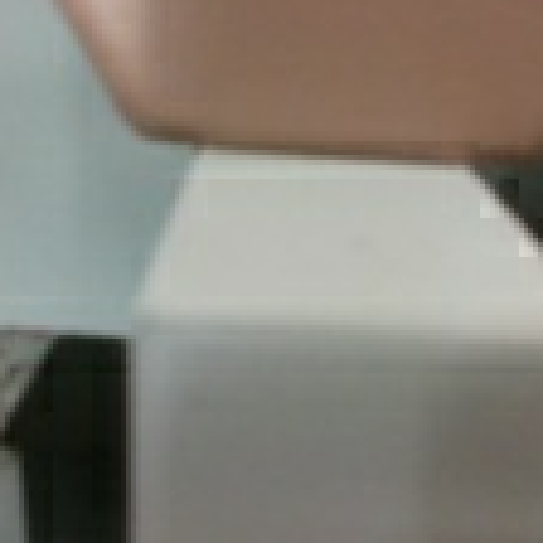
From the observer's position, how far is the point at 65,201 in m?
0.260

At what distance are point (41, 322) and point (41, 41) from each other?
99 millimetres

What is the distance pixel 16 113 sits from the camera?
0.806 feet

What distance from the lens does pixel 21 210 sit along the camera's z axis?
0.259m

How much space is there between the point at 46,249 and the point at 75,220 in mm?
15

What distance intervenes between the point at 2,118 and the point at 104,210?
4.3 centimetres

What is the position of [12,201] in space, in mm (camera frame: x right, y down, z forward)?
(-89, -24, 258)

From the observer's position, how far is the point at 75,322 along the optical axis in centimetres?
27.6

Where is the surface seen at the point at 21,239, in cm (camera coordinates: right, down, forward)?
(-8.8, -1.1, 26.3)

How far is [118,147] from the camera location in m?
0.253

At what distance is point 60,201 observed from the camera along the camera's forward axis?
0.851ft

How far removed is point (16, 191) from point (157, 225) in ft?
0.157

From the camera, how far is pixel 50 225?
262 mm

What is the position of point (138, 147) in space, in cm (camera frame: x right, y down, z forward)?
(-4.5, -4.2, 25.4)

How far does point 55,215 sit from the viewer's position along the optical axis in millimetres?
261

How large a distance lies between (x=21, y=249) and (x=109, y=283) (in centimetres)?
3.2

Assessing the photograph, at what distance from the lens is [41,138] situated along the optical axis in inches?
9.84
